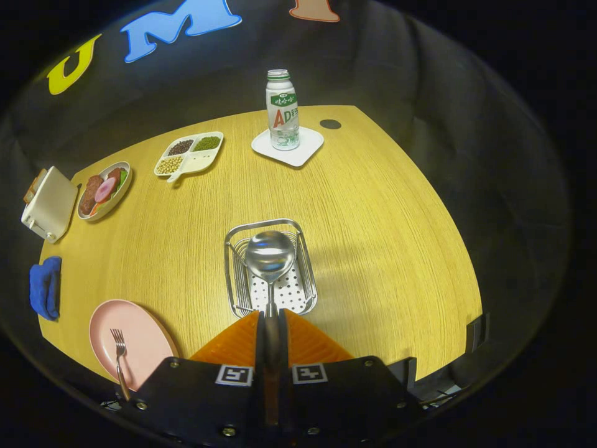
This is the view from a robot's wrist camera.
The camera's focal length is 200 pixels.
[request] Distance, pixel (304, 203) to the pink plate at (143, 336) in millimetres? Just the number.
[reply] 355
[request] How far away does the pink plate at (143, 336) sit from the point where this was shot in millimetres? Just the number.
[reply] 178
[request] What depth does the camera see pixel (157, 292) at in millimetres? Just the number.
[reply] 228
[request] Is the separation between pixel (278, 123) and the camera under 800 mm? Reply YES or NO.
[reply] YES.
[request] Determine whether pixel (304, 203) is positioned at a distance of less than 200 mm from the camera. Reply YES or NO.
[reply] NO.
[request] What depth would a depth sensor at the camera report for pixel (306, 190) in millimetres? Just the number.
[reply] 340
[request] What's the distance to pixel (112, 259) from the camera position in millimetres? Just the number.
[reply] 246
